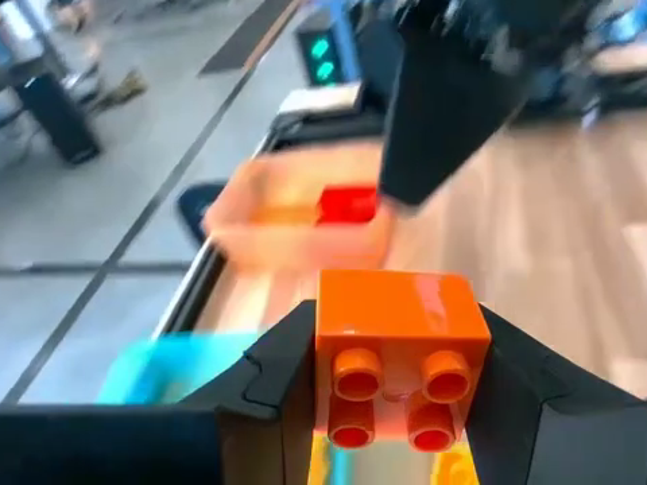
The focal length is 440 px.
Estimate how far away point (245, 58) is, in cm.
387.8
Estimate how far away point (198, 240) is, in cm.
58.0
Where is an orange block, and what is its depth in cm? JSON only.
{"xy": [394, 353], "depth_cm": 8.1}
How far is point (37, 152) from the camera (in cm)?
339.8
